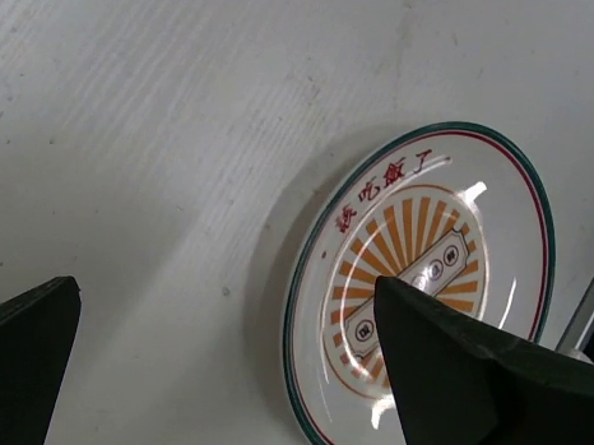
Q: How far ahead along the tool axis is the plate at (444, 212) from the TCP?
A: 81 mm forward.
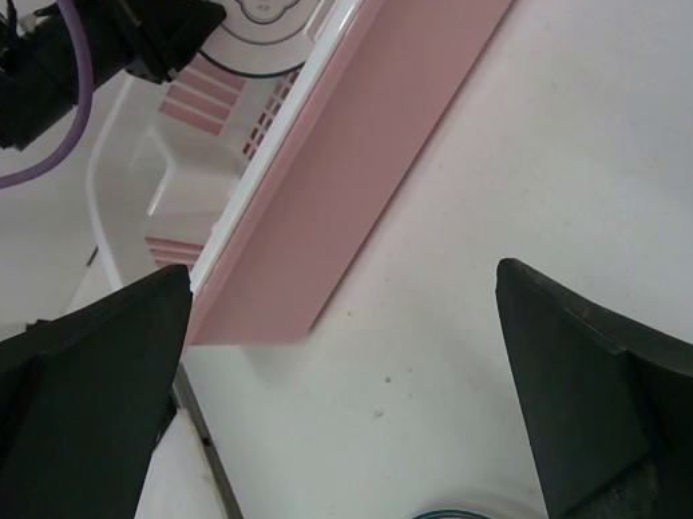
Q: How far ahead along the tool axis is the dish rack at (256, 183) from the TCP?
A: 146 mm forward.
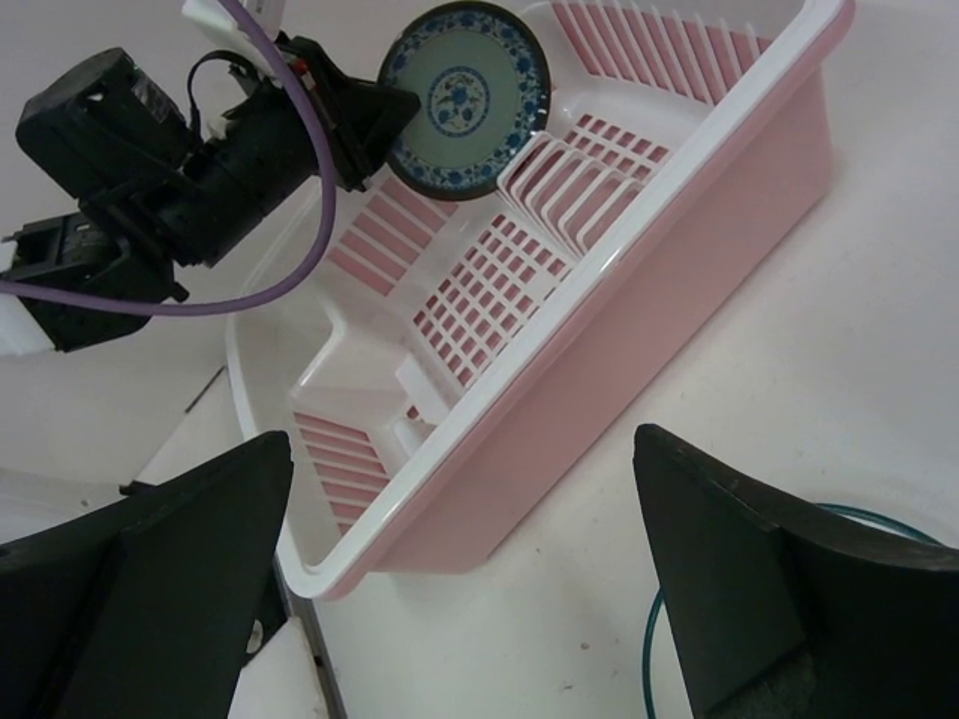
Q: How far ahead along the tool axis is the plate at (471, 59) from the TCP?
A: 383 mm forward.
